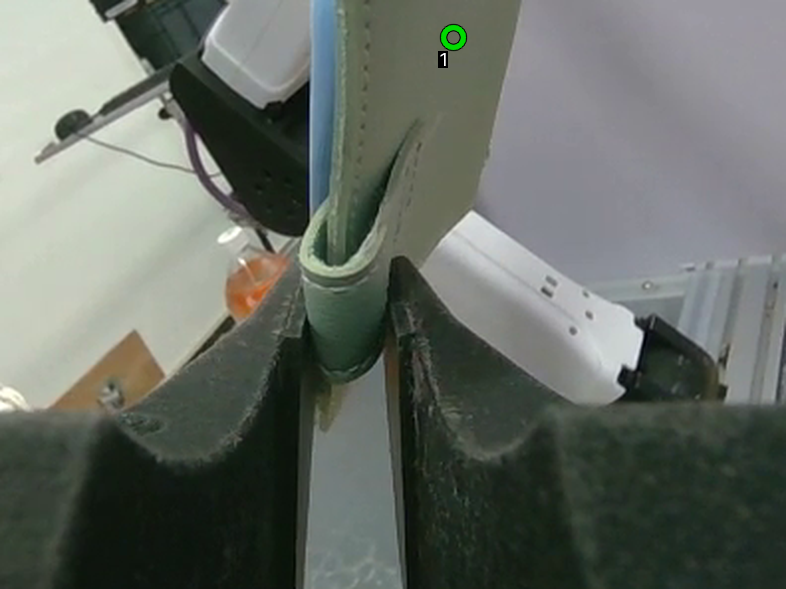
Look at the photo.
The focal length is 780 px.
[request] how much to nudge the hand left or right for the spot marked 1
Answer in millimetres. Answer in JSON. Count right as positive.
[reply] {"right_mm": 19}
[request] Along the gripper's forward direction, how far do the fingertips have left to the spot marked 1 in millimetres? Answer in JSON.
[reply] {"estimate_mm": 25}
